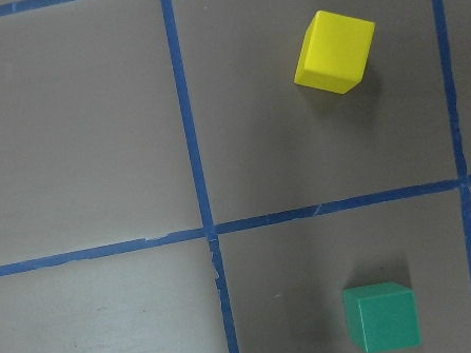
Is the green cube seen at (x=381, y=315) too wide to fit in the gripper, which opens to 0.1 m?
No
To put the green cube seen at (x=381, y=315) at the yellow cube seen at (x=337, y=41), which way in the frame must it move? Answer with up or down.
up
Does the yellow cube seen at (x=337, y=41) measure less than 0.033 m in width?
No
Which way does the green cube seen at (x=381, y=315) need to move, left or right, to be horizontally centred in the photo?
left
